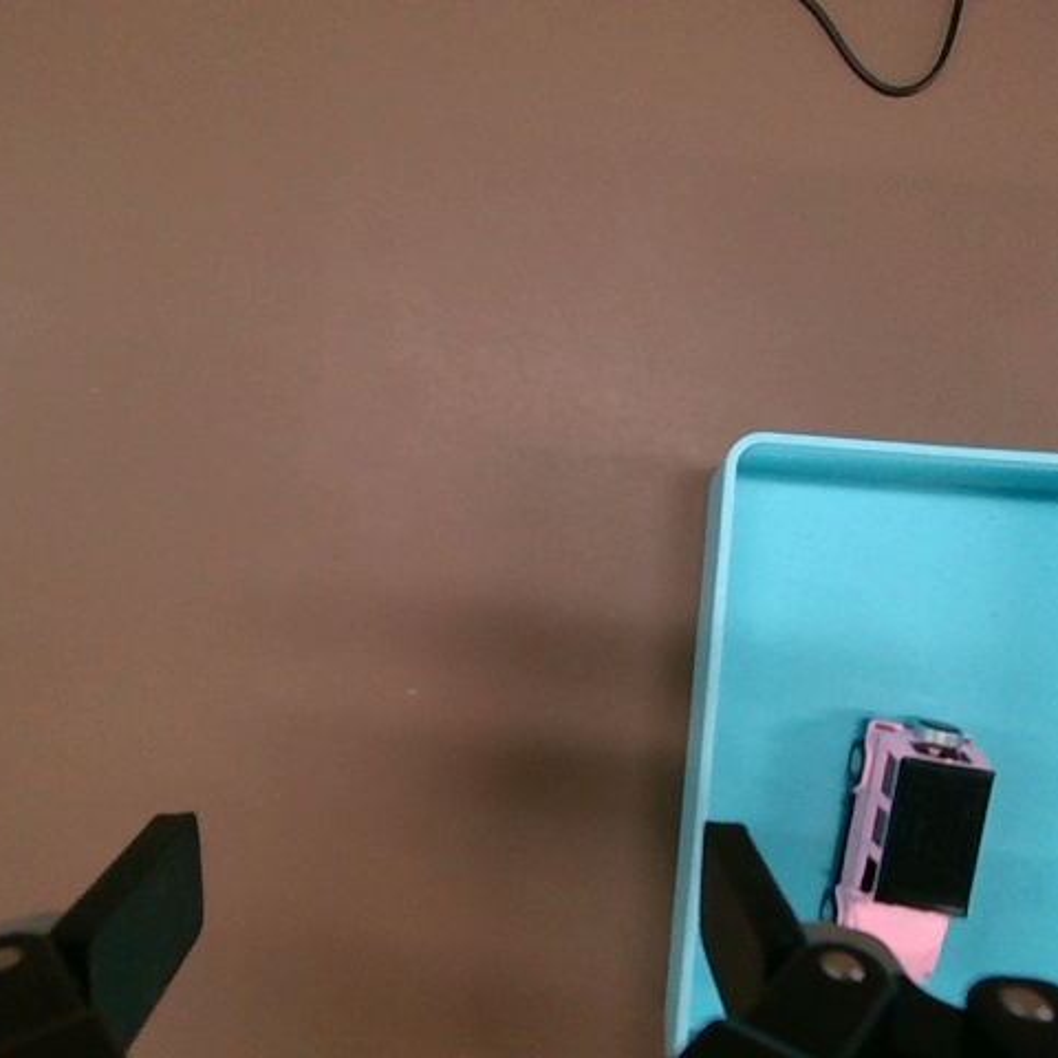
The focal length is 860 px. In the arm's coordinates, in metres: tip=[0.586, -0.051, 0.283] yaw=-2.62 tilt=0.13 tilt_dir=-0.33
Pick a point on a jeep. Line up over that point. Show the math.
Jeep: at (911, 827)
Going straight down, the gripper lands at: (535, 635)
Offset right in the picture ≈ 0.174 m
Offset up in the picture ≈ -0.081 m
Picture right, in the arm's axes = (cos(yaw), sin(yaw)) = (cos(-2.62), sin(-2.62)) = (-0.867, -0.498)
Picture up, in the arm's axes = (-sin(yaw), cos(yaw)) = (0.498, -0.867)
Move = offset right * picture right + offset up * picture up = 0.174 * (-0.867, -0.498) + (-0.081) * (0.498, -0.867) = (-0.191, -0.016) m
New position = tip + move = (0.586, -0.051) + (-0.191, -0.016) = (0.395, -0.067) m
Length of the move = sqrt((-0.191)^2 + (-0.016)^2) = 0.192 m
Already lined up (within 0.02 m)? 0.192 >= 0.02, so no
